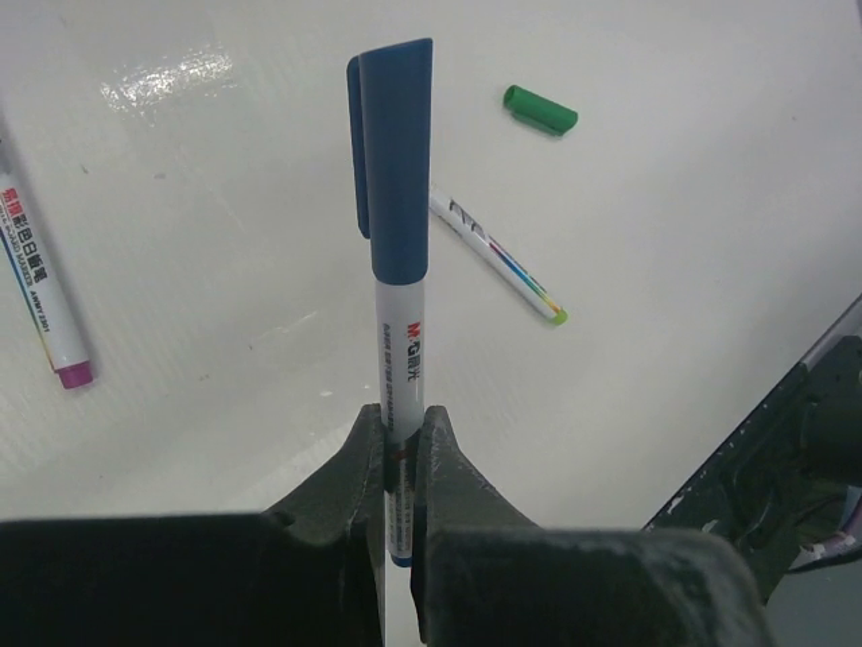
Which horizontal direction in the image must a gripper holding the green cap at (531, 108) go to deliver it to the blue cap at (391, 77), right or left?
left
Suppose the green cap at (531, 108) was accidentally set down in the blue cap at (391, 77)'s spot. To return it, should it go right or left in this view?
right
